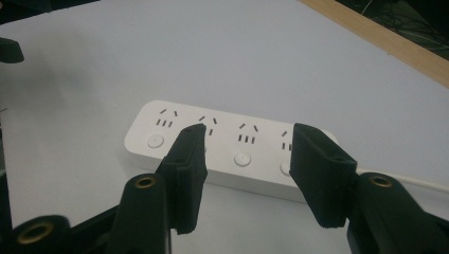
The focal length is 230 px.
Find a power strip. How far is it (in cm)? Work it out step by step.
Position in the image: (248, 141)
Edges: (212, 183), (225, 113)
Span in the image = sqrt((225 - 212)**2 + (183 - 113)**2) = 71 px
Actual span ~ 7.2 cm
Depth = focal length * actual span / span in the image = 230 * 7.2 / 71 = 23.3 cm
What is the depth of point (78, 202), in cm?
21.5
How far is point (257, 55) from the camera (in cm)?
34.6
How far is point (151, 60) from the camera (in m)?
0.34
